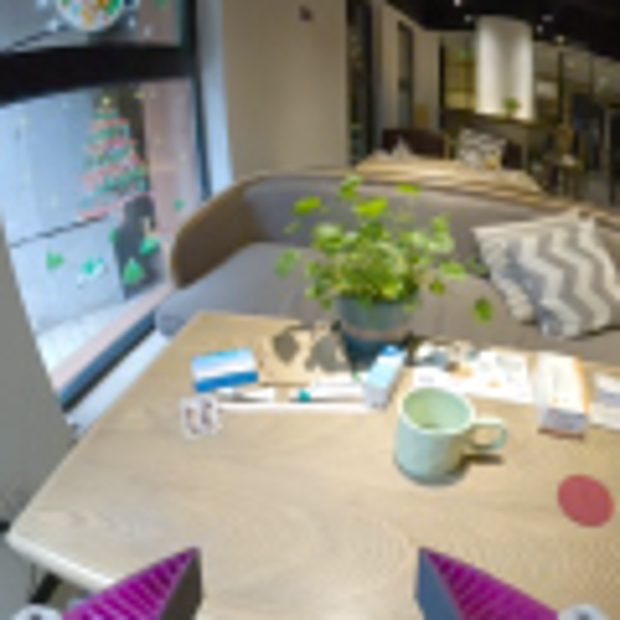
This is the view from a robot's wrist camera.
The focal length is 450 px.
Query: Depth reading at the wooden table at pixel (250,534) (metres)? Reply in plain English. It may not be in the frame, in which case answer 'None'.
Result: The estimated depth of the wooden table at pixel (250,534) from the camera is 0.48 meters.
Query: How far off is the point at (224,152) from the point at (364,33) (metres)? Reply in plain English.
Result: Straight-line distance, the point at (364,33) to the point at (224,152): 3.07 meters.
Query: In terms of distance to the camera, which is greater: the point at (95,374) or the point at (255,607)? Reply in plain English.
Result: Measured from the camera, the farther of the point at (95,374) and the point at (255,607) is the point at (95,374).
